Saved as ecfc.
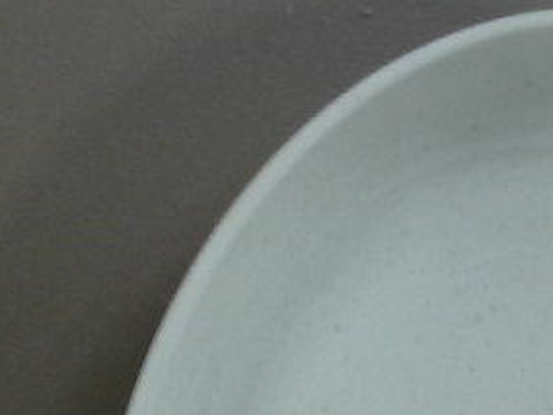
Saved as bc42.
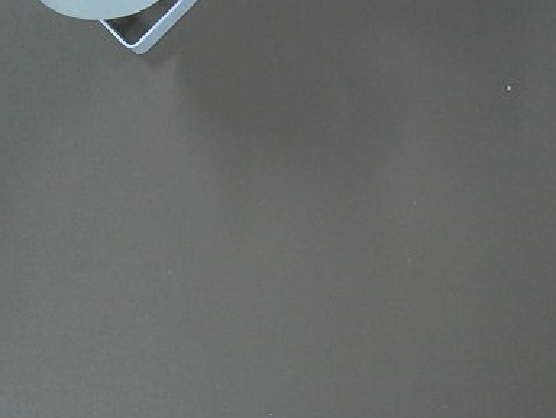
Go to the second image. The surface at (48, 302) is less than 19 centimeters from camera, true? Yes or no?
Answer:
no
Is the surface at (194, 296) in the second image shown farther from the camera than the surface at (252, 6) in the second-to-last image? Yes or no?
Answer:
yes
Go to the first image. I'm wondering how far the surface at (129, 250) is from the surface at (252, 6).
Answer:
4.9 centimeters
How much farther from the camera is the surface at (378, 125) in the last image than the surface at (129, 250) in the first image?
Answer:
18.4 centimeters
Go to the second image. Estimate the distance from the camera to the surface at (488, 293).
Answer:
32.8 centimeters
